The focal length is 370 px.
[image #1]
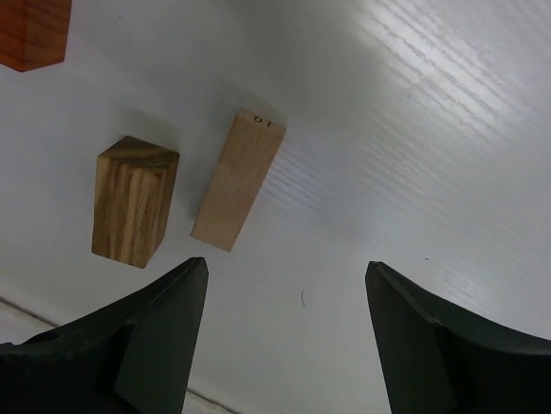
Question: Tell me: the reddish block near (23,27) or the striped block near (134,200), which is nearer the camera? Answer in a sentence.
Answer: Looking at the reddish block near (23,27) and the striped block near (134,200), the camera sits closer to the reddish block.

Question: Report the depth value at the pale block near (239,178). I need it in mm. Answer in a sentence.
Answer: From the lens, the pale block near (239,178) is about 188 mm away.

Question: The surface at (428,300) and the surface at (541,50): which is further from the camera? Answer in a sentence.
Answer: For the surface at (428,300) versus the surface at (541,50), the deeper object is the surface at (541,50).

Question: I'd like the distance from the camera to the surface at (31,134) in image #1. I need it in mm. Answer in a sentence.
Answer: The surface at (31,134) in image #1 is at a depth of 205 mm.

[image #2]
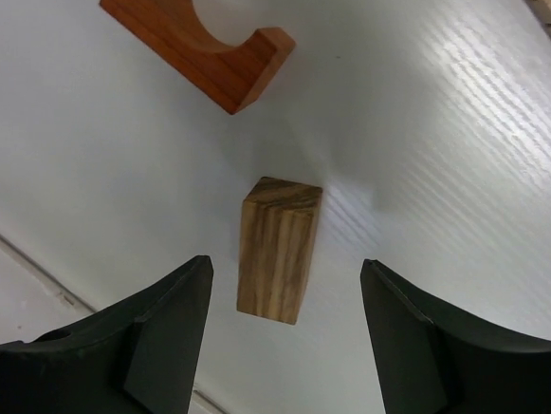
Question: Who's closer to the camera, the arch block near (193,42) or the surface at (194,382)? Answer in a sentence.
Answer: Of the arch block near (193,42) and the surface at (194,382), the camera is closer to the arch block near (193,42).

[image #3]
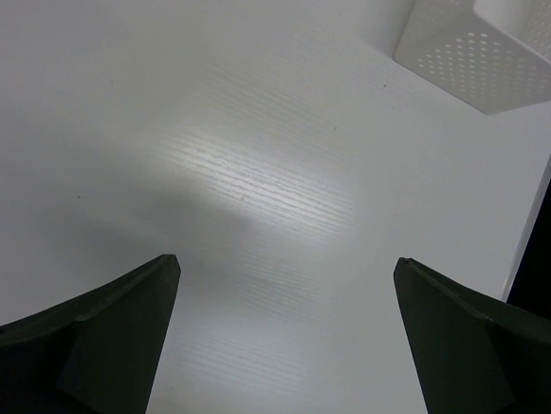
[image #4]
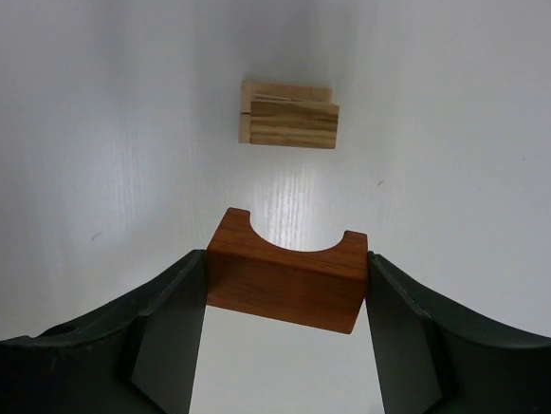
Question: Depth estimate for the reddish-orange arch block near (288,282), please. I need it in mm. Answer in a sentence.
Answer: The camera sees the reddish-orange arch block near (288,282) at a depth of 142 mm.

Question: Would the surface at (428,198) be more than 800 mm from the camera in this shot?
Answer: No.

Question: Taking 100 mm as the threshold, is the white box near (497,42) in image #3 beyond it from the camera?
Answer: Yes.

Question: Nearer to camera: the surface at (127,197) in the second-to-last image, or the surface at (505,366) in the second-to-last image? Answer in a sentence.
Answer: Of the surface at (127,197) in the second-to-last image and the surface at (505,366) in the second-to-last image, the lower depth value goes to the surface at (505,366) in the second-to-last image.

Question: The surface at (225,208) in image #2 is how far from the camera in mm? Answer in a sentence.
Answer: The distance from the camera to the surface at (225,208) in image #2 is 190 mm.

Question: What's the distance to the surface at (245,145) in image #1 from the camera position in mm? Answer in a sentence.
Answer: Measured from the camera, the surface at (245,145) in image #1 is 179 mm away.

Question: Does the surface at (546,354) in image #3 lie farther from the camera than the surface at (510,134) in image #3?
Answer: No.

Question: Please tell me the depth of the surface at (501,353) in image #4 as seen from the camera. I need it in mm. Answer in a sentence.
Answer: The depth of the surface at (501,353) in image #4 is 52 mm.

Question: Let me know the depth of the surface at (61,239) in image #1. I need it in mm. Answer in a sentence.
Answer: Relative to the camera, the surface at (61,239) in image #1 sits at a depth of 240 mm.

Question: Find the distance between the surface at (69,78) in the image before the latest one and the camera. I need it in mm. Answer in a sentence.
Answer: Along the camera's viewing axis, the surface at (69,78) in the image before the latest one is 278 mm out.

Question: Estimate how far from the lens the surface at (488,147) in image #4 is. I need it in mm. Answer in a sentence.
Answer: The scene depth at the surface at (488,147) in image #4 is 330 mm.

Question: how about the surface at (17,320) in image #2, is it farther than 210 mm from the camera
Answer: Yes.

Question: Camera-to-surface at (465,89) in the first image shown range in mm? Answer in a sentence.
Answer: The estimated depth of the surface at (465,89) in the first image shown from the camera is 166 mm.

